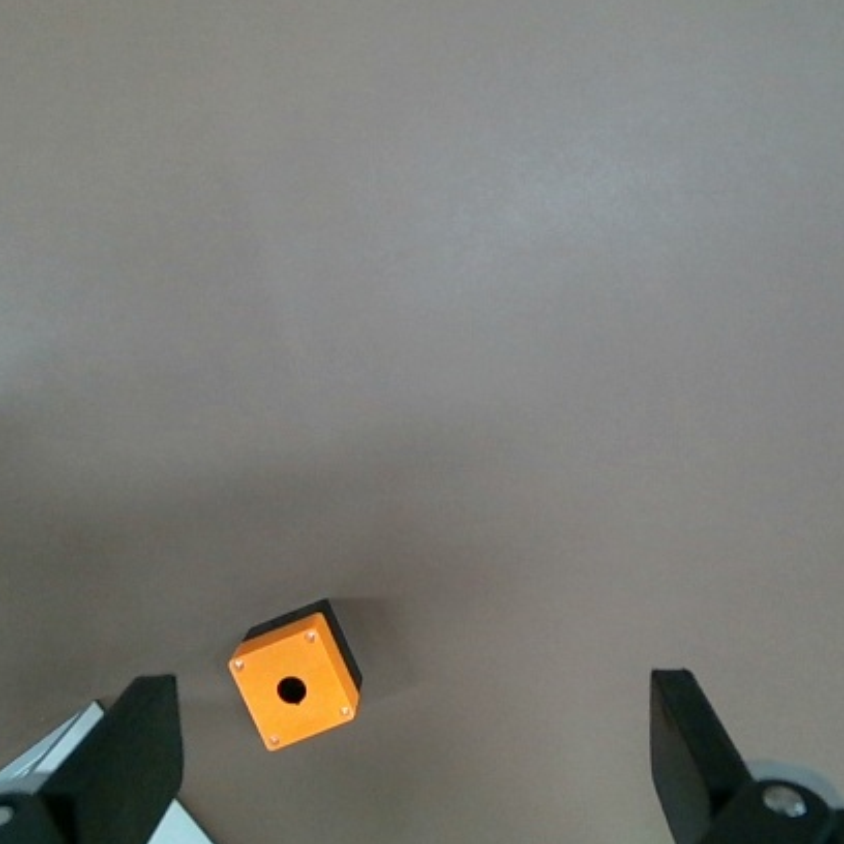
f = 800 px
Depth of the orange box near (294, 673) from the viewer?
Roughly 0.60 meters from the viewpoint.

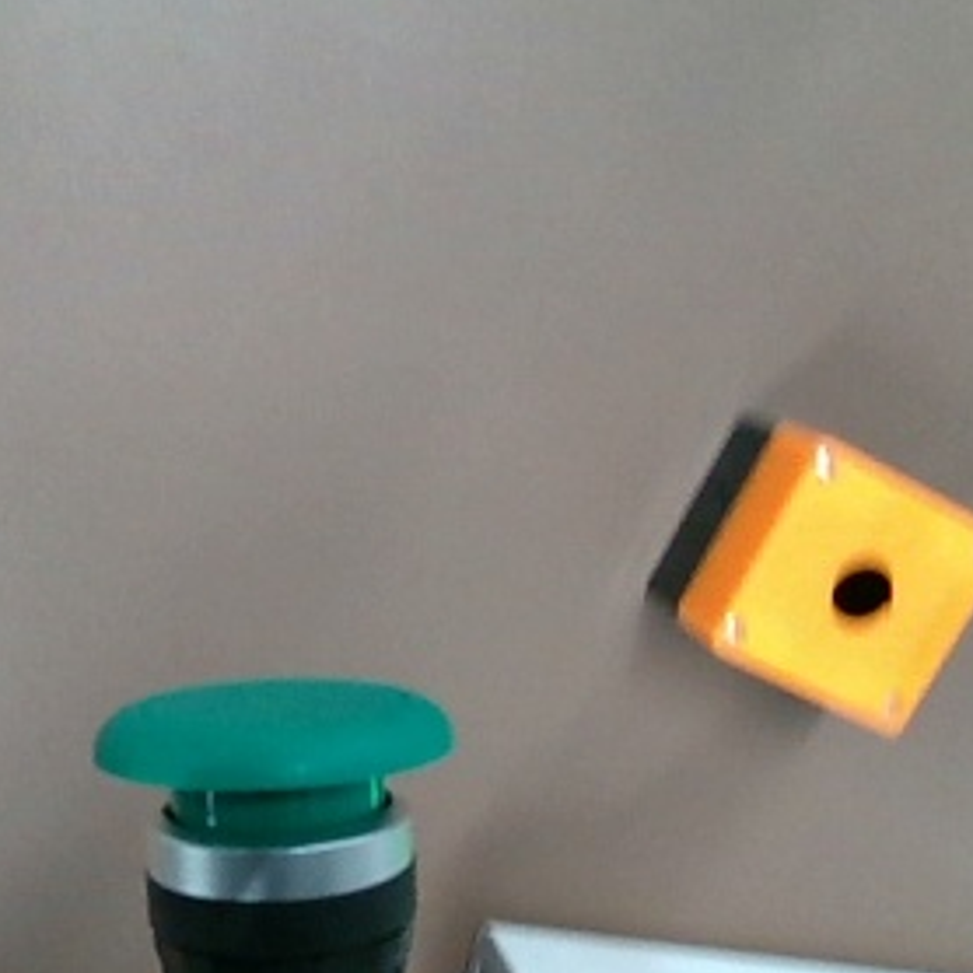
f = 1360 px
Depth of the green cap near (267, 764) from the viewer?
Roughly 0.14 meters from the viewpoint.

